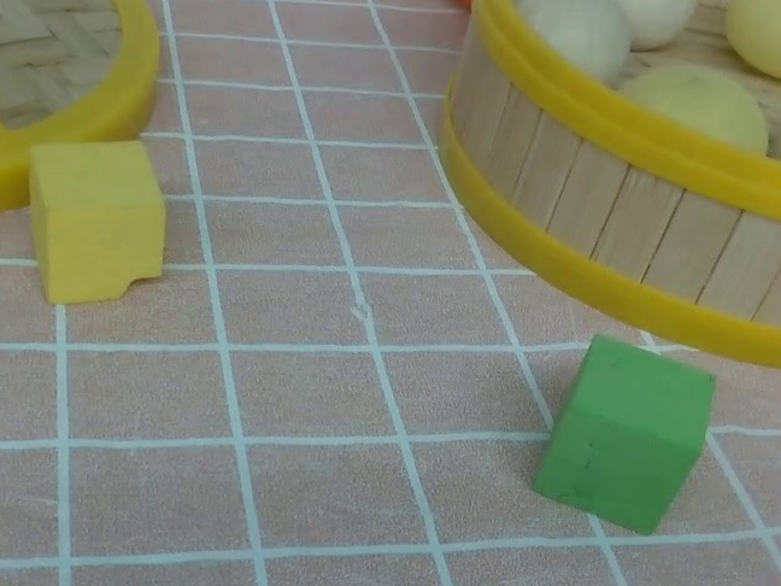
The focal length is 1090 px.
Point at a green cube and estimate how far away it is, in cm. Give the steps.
Position in the image: (630, 427)
Edges: (599, 516), (659, 355)
Apparent span = √((659 - 599)² + (516 - 355)²) = 172 px
True span ≈ 5.0 cm
Depth = focal length × true span / apparent span = 1090 × 5.0 / 172 = 31.7 cm
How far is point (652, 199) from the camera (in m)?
0.360
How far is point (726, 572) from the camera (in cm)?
32.8
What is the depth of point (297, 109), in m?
0.466
